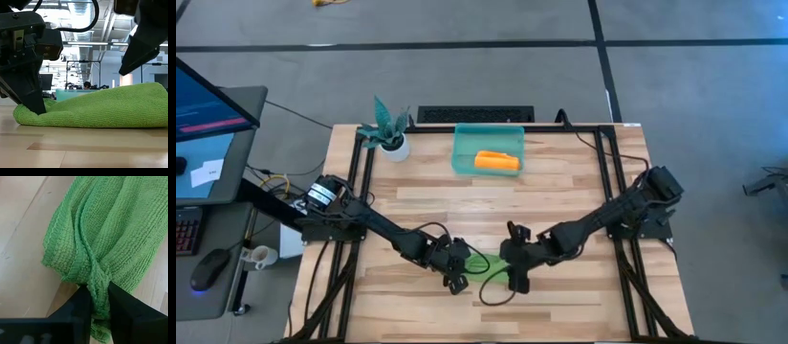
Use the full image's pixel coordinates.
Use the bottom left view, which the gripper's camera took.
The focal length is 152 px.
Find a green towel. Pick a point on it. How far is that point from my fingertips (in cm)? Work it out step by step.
Where the fingertips would meet: at (96, 288), depth ≈ 11.0 cm
Green towel: at (114, 227), depth ≈ 11.5 cm
Forward = object depth − fingertip depth = 11.5 − 11.0 = 0.5 cm
Right of the fingertips ≈ 1.4 cm
Down from the fingertips ≈ -4.5 cm
Total distance = √(forward² + right² + down²) = √(0.5² + 1.4² + (-4.5)²) = 4.7 cm
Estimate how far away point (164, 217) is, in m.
0.114
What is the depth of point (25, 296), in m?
0.101
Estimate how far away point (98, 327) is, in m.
0.094
